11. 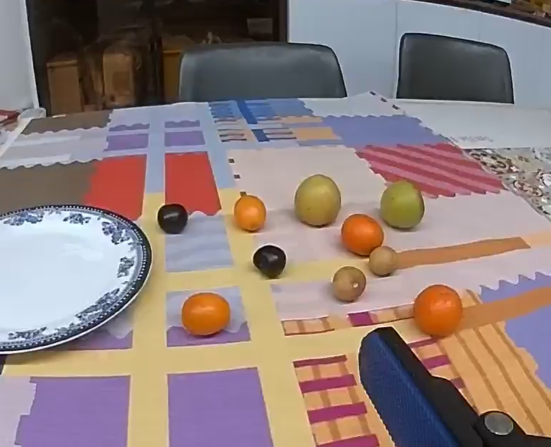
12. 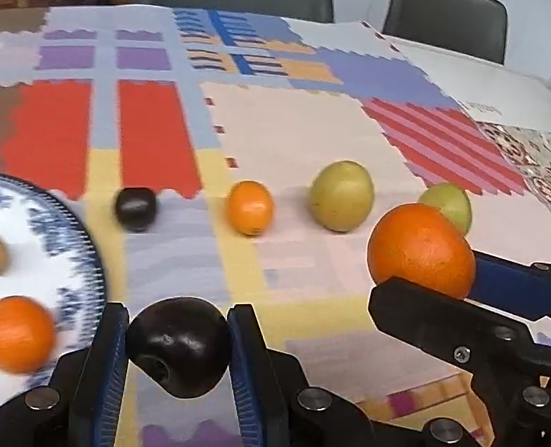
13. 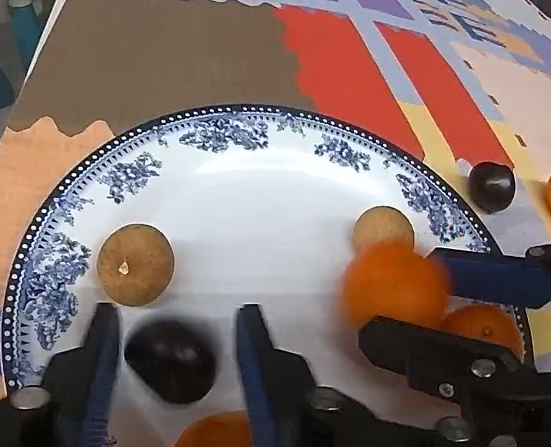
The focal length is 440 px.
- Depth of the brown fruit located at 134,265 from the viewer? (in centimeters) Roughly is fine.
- 14 cm.
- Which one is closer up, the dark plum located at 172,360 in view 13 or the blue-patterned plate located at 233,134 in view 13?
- The dark plum.
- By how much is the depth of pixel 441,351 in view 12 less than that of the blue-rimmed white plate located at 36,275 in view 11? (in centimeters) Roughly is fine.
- 22 cm.
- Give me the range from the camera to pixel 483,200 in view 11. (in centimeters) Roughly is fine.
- 53 cm.
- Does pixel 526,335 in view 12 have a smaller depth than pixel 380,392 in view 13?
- Yes.
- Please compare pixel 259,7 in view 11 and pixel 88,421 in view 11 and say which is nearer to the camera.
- Pixel 88,421 in view 11.
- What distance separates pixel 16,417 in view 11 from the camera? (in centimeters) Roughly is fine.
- 23 cm.
